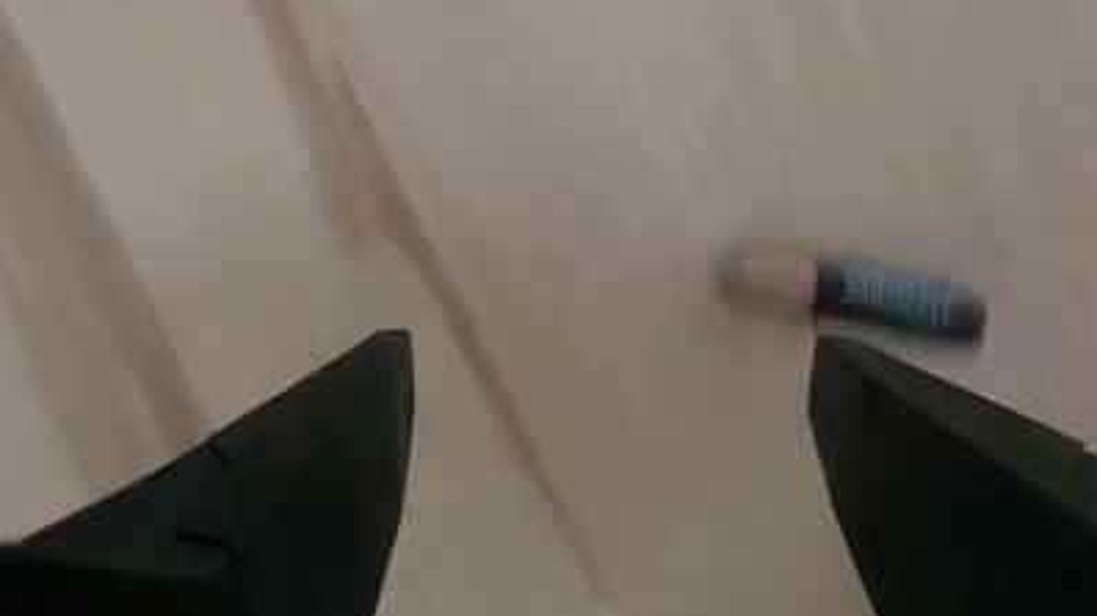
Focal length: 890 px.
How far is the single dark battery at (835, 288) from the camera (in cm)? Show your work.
Actual size: about 4.6 cm
Endpoints: (719, 267), (986, 316)
Size in the image = sqrt((986 - 719)^2 + (316 - 267)^2) = 271 px
Distance = focal length * actual size / size in the image = 890 * 4.6 / 271 = 15.1 cm
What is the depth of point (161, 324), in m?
0.152
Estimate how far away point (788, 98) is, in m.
0.155
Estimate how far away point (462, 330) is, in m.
0.153
